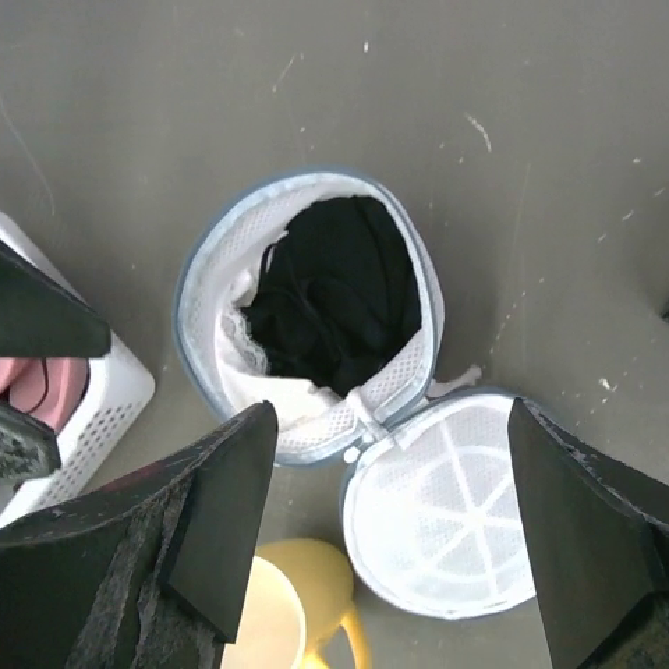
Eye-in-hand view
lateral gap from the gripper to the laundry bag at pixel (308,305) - left by 6.0 cm
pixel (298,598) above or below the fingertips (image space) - below
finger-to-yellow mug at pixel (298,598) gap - 22.1 cm
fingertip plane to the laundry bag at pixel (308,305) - 17.2 cm
